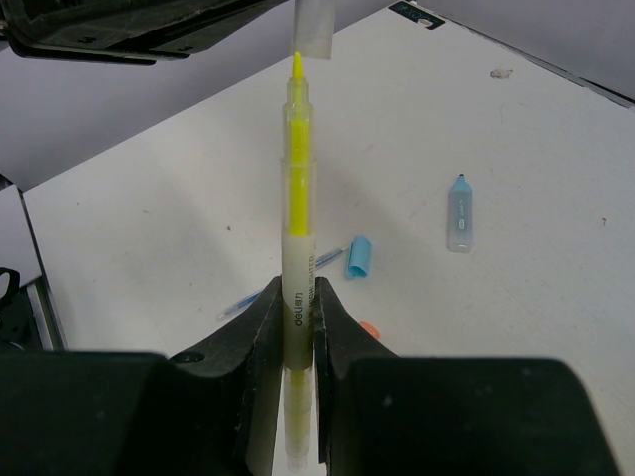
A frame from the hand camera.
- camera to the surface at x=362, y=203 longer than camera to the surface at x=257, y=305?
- yes
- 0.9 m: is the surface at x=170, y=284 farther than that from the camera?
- no
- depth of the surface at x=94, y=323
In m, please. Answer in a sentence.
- The surface at x=94, y=323 appears at a camera distance of 0.416 m.
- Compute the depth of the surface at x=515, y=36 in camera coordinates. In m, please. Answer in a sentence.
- The surface at x=515, y=36 appears at a camera distance of 0.603 m.
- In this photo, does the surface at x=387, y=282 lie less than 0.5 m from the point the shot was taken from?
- yes
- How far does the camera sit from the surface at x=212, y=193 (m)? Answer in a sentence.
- In camera coordinates, the surface at x=212, y=193 has a depth of 0.498 m.
